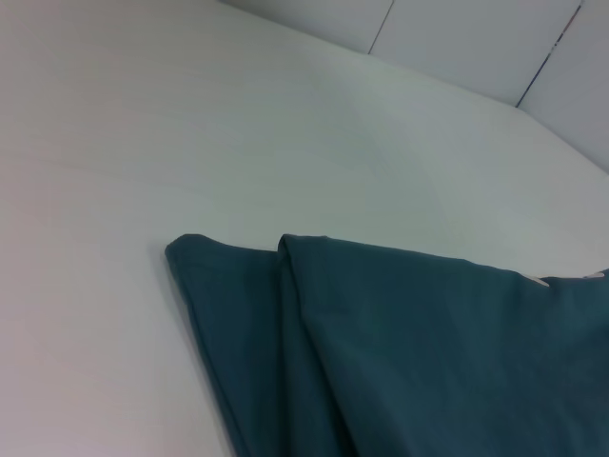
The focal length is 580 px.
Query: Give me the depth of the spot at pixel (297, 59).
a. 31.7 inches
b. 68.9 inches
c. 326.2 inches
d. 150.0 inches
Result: a
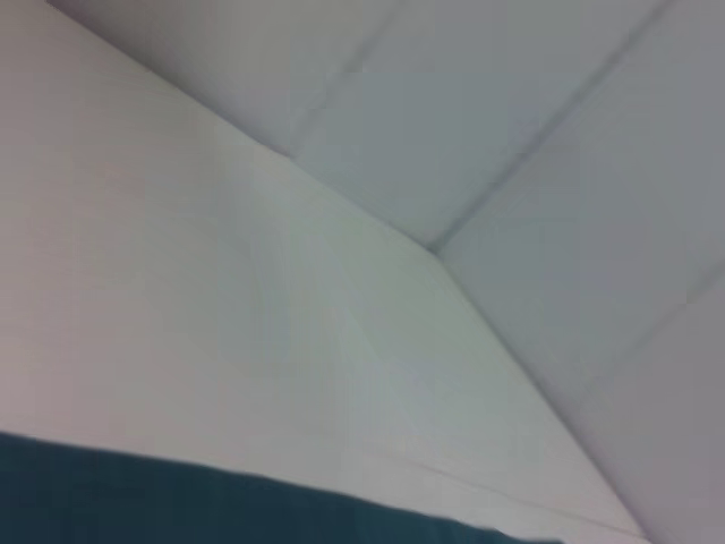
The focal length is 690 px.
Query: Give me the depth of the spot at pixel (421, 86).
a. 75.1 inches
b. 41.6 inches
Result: b
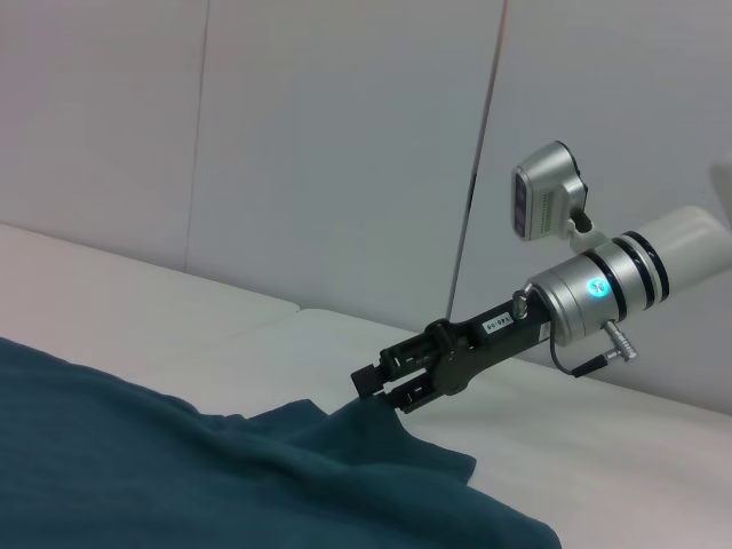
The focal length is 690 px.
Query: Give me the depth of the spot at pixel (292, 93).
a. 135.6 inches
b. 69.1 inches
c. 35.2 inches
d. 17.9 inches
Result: c
